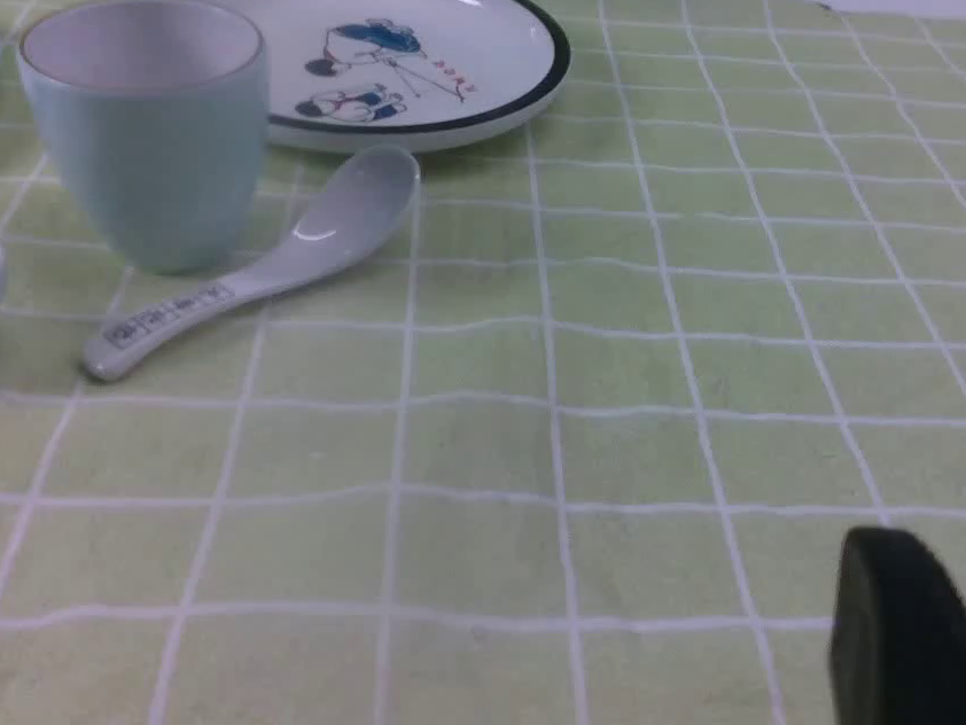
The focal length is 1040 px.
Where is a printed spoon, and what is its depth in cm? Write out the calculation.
Pixel: (290, 244)
Edge pixels: (104, 380), (419, 167)
Apparent size = √((419 - 104)² + (380 - 167)²) = 380 px
Physical size ≈ 13.2 cm
Distance from the camera = focal length · physical size / apparent size = 1040 · 13.2 / 380 = 36.1 cm
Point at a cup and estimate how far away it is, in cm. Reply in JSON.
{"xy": [143, 141], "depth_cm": 31.0}
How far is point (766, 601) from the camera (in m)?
0.279
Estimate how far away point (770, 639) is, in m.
0.270
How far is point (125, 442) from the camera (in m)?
0.297
